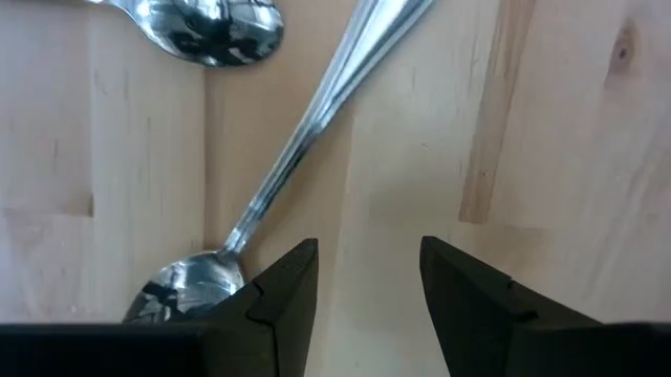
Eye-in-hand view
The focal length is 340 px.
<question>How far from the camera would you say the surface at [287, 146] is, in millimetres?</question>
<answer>118mm</answer>
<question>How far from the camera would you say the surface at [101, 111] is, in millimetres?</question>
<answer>114mm</answer>
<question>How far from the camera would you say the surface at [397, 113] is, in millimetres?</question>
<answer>119mm</answer>
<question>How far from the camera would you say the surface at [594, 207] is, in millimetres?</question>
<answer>130mm</answer>
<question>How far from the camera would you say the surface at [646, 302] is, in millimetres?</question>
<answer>140mm</answer>
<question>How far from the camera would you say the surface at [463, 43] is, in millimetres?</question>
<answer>115mm</answer>
